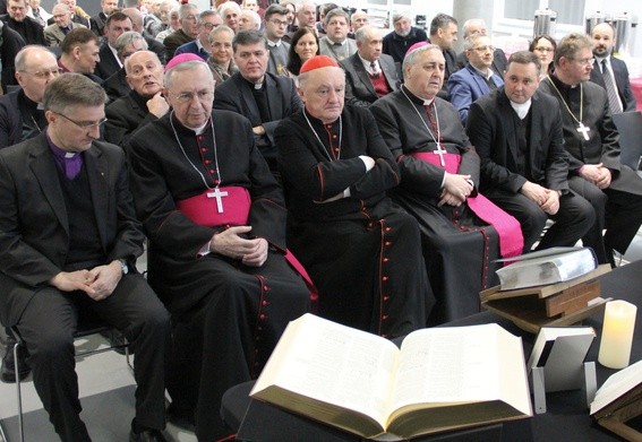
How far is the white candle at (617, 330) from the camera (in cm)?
203.5
